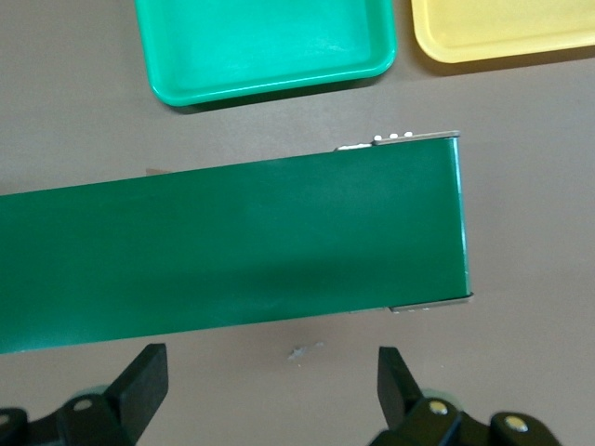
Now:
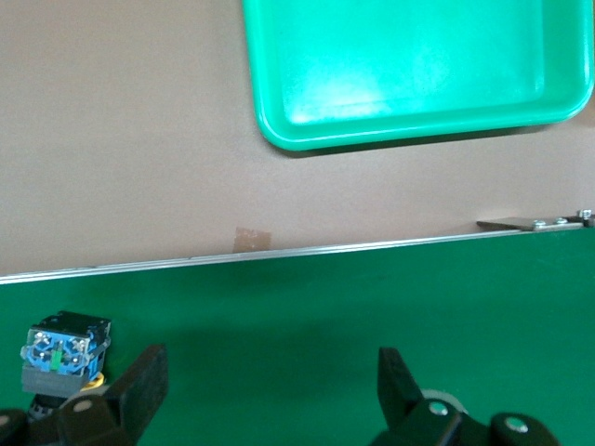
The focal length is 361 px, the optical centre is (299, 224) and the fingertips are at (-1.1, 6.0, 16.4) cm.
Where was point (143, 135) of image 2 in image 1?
[73, 102]
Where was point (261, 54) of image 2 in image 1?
[150, 37]
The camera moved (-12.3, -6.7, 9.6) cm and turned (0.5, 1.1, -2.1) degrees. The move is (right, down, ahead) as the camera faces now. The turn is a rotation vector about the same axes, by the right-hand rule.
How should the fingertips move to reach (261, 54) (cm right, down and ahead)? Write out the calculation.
In image 1: (150, 37)
Lens distortion: small
Without the rotation = (150, 37) rotated by (-0.5, -1.1, 2.1) degrees = (149, 34)
Shift in x = 149 - 261 = -112 px
Pixels from centre = 149 - 299 = -150 px
Depth = (focal length × move right - pixels from centre × move ahead) / shift = (361 × (-12.3) - (-150) × 9.6) / (-112) = (-4440.3 - (-1440)) / (-112) = -3000.3 / (-112) = 26.8 cm
Right of the camera ≈ -2.9 cm
Down from the camera ≈ -12.8 cm
From the fingertips = (right, down, depth) - fingertips = (-2.9, -12.8, 26.8) - (-1.1, 6.0, 16.4) = (-1.8, -18.8, 10.4) cm
Would closing now pinch that exact spot? no
